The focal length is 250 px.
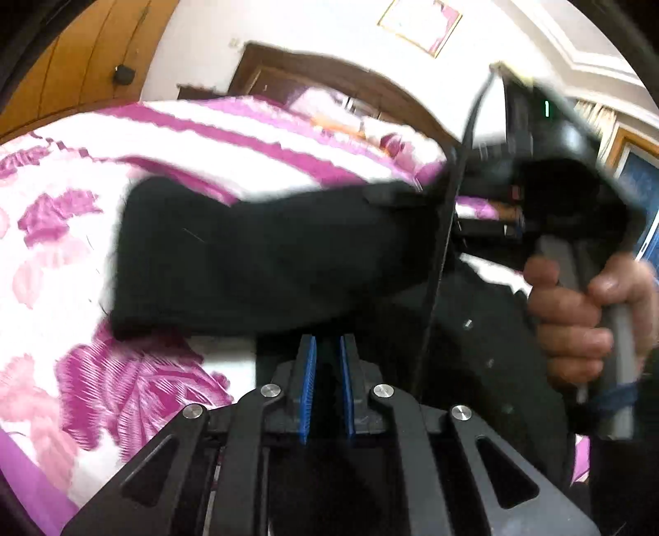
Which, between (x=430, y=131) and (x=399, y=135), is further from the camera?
(x=430, y=131)

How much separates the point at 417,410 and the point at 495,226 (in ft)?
0.430

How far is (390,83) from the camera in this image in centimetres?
150.2

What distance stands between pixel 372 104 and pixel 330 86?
355 millimetres

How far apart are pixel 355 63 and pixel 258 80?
73.6 centimetres

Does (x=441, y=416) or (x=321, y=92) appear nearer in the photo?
(x=441, y=416)

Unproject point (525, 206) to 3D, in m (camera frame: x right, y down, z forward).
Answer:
(0.132, -0.047, 0.128)

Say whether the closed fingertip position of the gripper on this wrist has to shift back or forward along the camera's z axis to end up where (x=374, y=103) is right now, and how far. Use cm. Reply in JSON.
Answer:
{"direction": "forward", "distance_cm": 146.8}

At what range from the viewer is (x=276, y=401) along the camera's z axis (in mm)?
70

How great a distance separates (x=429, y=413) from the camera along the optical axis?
0.227 ft

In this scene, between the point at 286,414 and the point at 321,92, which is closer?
the point at 286,414

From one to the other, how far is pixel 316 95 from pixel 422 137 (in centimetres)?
90.8

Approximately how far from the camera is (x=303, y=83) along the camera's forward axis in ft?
4.700

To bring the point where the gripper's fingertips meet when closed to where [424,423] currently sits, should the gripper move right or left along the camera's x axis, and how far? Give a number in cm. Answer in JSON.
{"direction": "right", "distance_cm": 2.9}

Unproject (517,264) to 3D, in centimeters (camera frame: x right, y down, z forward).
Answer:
(11.8, -0.8, 12.8)

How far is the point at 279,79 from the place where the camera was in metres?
1.401

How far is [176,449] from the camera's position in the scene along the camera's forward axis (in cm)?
4.9

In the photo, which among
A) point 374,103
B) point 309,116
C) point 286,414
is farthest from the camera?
point 374,103

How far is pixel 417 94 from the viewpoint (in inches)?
62.27

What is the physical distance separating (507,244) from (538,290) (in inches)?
1.45

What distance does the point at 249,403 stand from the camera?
6.8 centimetres

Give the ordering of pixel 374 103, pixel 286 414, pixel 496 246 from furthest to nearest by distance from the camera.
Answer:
1. pixel 374 103
2. pixel 496 246
3. pixel 286 414

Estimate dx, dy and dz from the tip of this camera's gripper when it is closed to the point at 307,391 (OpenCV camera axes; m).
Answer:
(-0.007, 0.002, -0.054)

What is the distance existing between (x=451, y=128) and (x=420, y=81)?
0.488 meters

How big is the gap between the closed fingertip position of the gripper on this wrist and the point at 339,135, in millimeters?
1237

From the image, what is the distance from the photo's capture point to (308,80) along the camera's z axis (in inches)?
56.58

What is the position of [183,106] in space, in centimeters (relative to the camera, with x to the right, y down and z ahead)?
(-41.1, -47.9, 50.4)
